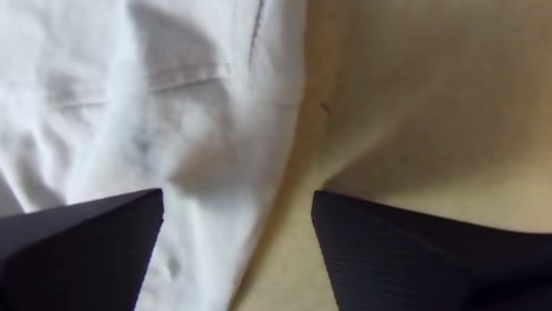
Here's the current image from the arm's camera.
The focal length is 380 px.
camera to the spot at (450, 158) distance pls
11.5 cm
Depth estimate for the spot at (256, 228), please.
12.5 cm
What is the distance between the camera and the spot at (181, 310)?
14.0 cm
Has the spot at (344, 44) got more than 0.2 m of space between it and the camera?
no
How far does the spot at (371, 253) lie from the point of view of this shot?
7.6 cm
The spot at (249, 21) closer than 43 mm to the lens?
no
